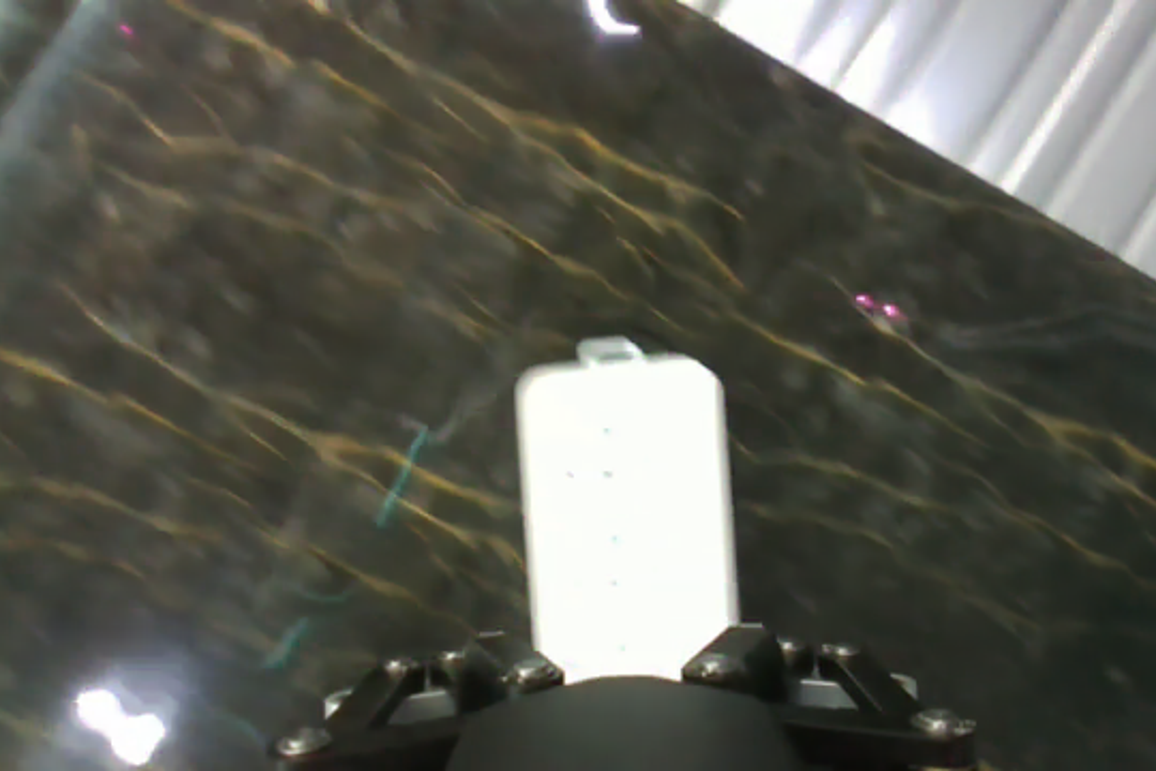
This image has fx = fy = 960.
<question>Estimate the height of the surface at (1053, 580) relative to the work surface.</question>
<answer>Roughly 0.0cm.</answer>
